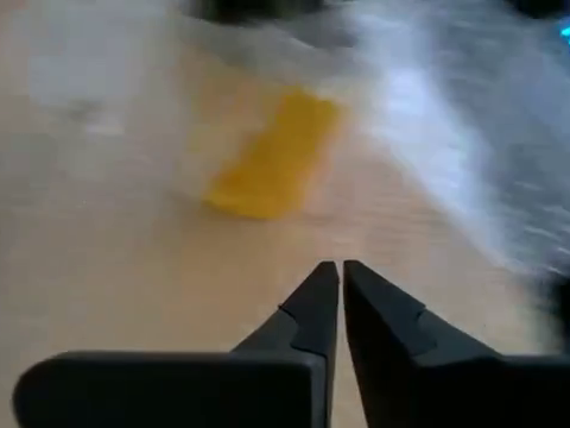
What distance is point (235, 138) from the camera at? 26.9 cm
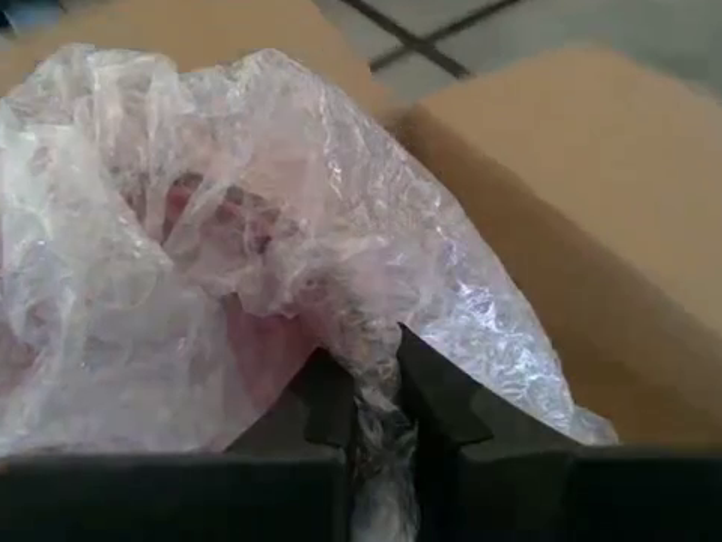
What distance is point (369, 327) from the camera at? 9.1 cm
